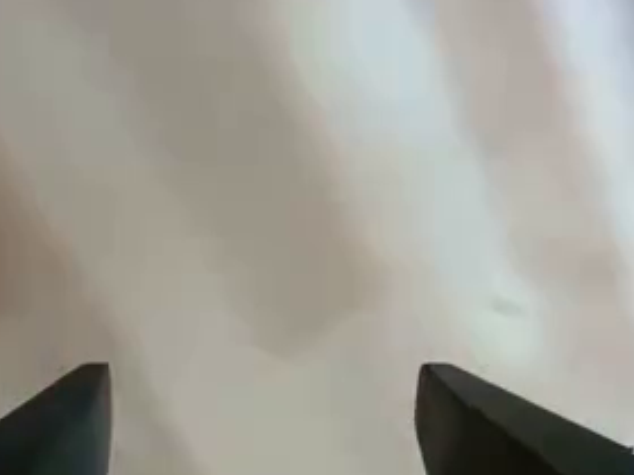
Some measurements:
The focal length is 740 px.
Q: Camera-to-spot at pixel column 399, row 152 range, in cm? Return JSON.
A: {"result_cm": 22.1}
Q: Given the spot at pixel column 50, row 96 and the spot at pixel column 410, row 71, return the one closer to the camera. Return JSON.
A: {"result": "spot at pixel column 50, row 96"}
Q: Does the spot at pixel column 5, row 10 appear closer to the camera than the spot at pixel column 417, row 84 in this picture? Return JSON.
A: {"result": true}
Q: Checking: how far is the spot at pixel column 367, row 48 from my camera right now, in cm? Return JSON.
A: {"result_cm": 21.2}
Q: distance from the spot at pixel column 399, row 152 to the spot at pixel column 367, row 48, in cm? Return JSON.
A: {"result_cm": 3.1}
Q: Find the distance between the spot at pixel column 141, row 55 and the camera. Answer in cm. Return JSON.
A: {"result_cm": 18.2}
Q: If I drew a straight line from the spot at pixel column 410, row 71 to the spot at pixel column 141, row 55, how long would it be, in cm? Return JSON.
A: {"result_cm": 8.0}
